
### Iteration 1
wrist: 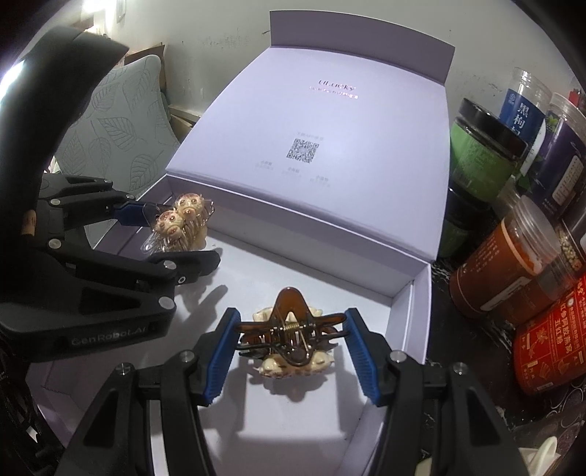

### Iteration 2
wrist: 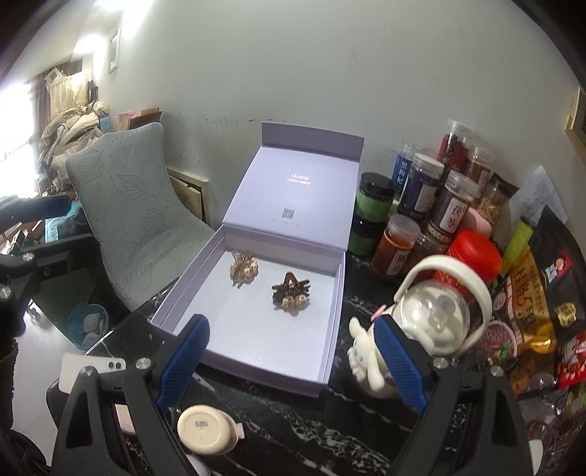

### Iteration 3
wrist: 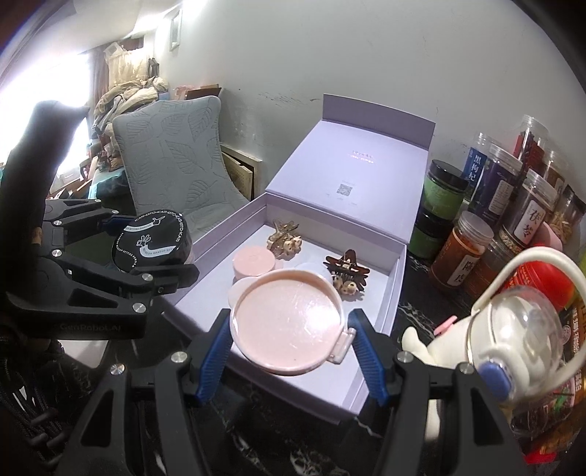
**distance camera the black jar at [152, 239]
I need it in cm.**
14.2

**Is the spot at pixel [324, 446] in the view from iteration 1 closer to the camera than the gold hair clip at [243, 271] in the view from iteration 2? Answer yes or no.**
yes

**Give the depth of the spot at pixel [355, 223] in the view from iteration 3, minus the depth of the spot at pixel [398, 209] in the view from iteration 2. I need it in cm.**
-9.0

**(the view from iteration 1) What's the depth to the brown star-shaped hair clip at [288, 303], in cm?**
11.4

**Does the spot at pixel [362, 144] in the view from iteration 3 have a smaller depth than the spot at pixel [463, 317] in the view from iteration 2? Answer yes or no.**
no

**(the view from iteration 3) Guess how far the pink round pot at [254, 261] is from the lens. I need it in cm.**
25.8

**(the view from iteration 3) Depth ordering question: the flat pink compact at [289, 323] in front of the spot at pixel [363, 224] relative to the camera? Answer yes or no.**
yes

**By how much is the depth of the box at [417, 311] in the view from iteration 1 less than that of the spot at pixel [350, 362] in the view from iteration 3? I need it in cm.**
8.7

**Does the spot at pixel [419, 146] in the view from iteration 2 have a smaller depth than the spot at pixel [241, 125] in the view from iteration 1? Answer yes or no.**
no

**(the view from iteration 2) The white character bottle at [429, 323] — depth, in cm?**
15.7

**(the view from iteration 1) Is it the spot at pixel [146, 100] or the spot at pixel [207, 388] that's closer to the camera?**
spot at pixel [207, 388]

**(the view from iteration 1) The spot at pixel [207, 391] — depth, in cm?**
6.4

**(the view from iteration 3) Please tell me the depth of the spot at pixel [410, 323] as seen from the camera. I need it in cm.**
25.0

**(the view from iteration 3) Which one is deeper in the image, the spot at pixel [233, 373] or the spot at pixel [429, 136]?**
spot at pixel [429, 136]

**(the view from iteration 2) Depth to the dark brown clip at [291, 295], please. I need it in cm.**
33.2

